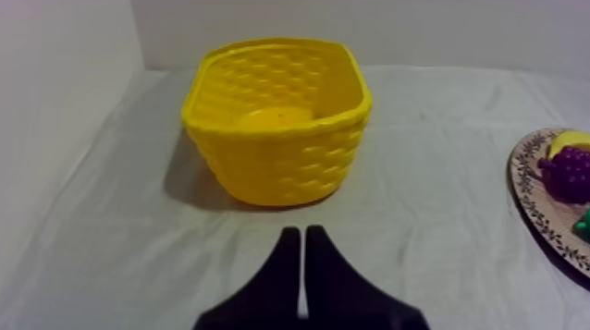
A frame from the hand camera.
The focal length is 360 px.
### Give me the depth of the point at <432, 305>. Report lengths in centimeters. No need to be exact.
29 cm

### Who's farther from the camera here, the point at <463, 125> or the point at <241, 22>?
the point at <241, 22>

### depth of the point at <182, 203> relative to the point at <245, 262>, how much more
Report lengths in centimeters. No need to be exact.
7 cm

### Quick one: the point at <126, 294> nearer the lens than the point at <95, 199>?
yep

### Tell me how far it is between the point at <241, 22> and the point at <126, 294>. Report lengths in centimeters. No need to be exact.
52 cm

### Estimate the real-world distance between the point at <463, 125> and the point at <245, 262>. Report lengths in centimeters. No need to be exact.
38 cm

